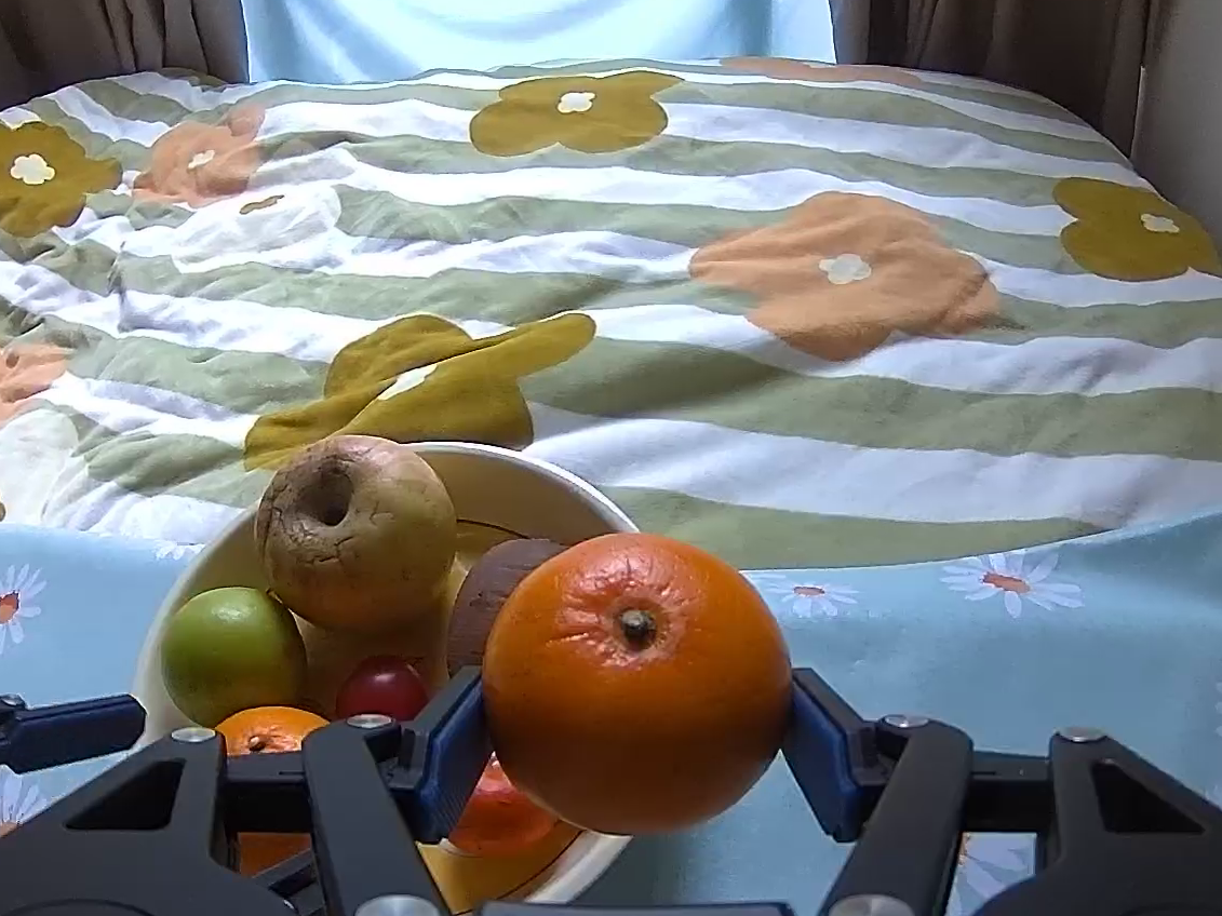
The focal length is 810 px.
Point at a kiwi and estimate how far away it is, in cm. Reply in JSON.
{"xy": [480, 581], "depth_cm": 26.4}
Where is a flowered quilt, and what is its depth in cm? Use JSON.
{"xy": [816, 313], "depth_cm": 67.0}
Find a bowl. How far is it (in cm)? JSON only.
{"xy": [504, 494], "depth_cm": 30.8}
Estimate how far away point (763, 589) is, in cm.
31.2
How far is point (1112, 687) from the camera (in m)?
0.257
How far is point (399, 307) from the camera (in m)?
0.752
